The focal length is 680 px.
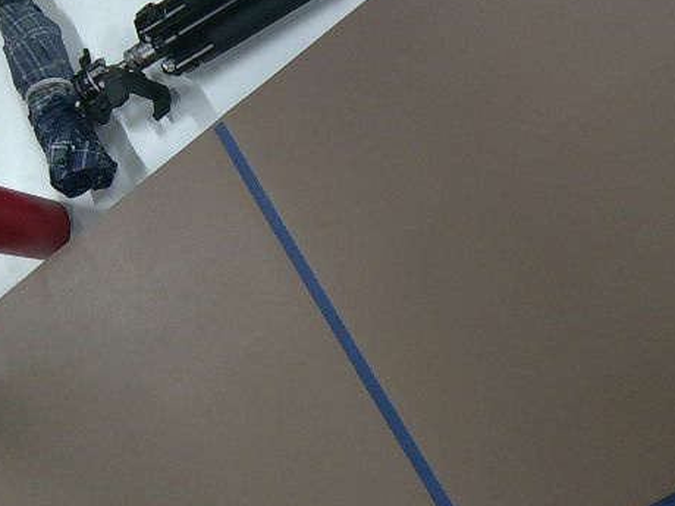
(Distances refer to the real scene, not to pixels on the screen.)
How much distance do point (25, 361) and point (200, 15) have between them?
0.342m

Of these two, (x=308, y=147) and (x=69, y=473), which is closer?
(x=308, y=147)

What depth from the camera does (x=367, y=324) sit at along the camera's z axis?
48.4cm

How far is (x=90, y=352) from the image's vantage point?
56.5 centimetres

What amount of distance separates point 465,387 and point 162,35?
1.405 feet

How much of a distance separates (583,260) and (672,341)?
73 millimetres

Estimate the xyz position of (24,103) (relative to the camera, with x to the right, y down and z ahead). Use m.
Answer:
(-0.334, -0.159, 0.746)

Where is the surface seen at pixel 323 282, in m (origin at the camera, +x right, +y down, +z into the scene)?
(-0.010, 0.022, 0.500)

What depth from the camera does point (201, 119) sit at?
66.9cm

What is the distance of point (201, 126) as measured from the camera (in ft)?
2.196

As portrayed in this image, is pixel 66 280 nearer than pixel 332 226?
No

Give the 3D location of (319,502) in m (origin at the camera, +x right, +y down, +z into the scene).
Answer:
(-0.013, 0.179, 0.481)

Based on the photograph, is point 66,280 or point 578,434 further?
point 66,280

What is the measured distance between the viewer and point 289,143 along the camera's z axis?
522 mm

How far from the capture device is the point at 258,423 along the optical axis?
0.505 meters

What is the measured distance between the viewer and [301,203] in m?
0.513

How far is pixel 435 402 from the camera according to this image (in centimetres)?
46.0

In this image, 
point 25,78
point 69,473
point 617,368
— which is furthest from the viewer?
point 25,78

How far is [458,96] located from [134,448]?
0.366 metres

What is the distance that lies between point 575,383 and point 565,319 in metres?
0.042

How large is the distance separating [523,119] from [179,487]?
372mm

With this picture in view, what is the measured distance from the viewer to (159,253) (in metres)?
0.552

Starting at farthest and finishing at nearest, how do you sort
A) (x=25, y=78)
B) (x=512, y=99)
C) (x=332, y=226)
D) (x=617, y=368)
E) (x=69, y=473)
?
(x=25, y=78) → (x=69, y=473) → (x=332, y=226) → (x=512, y=99) → (x=617, y=368)
